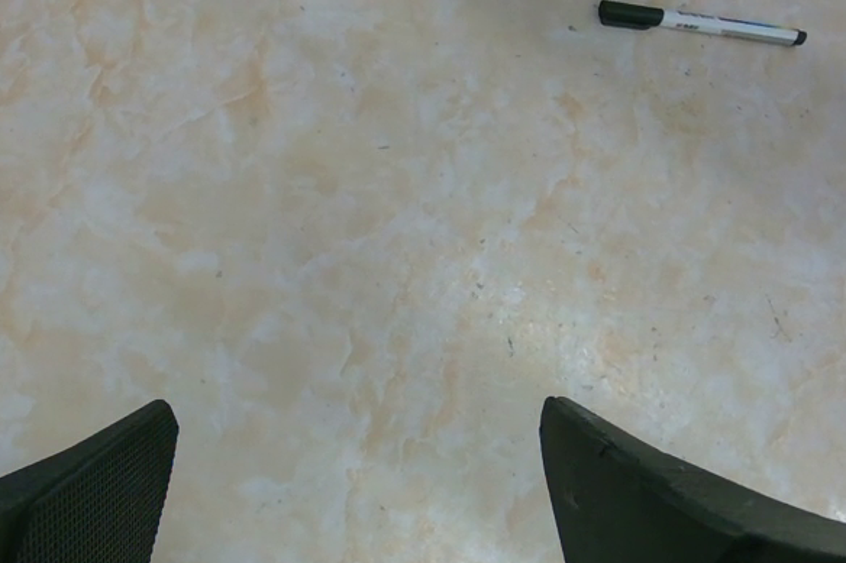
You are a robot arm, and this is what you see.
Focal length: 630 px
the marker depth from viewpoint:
41.2 centimeters
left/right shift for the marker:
17.5 centimeters right
